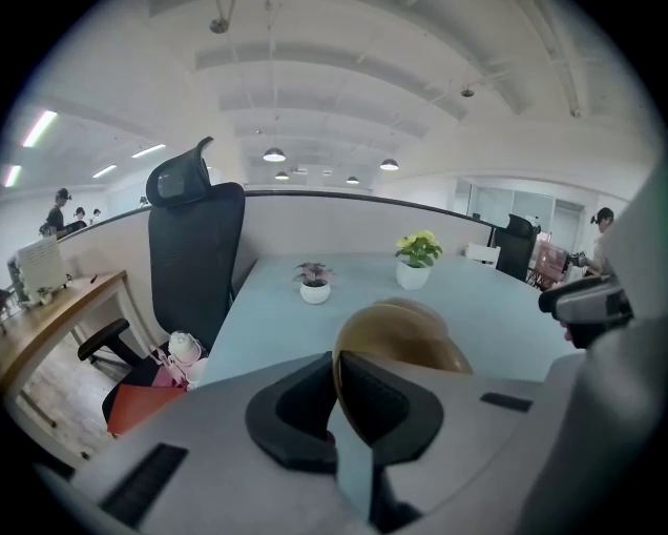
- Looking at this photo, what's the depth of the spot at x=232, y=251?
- Roughly 32.5 cm from the viewpoint.
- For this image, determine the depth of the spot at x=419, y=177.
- Roughly 402.3 cm.
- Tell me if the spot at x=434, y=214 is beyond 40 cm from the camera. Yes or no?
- yes
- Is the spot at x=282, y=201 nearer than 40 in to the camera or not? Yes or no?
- yes
